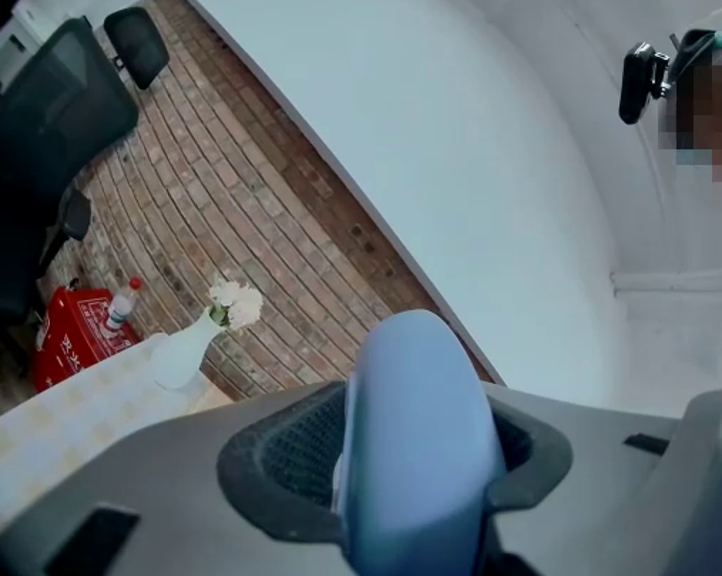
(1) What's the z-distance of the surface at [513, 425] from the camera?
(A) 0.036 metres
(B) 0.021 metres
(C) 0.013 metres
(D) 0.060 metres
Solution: D
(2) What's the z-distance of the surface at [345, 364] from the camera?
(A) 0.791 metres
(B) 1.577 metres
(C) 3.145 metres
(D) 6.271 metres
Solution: A
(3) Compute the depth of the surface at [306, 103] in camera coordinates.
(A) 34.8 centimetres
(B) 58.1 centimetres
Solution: B
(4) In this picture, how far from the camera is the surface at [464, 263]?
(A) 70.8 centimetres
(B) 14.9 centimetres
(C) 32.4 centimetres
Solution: A
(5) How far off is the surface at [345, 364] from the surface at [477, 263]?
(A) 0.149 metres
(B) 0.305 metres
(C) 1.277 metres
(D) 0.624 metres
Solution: D
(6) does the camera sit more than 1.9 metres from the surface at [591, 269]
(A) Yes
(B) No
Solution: B
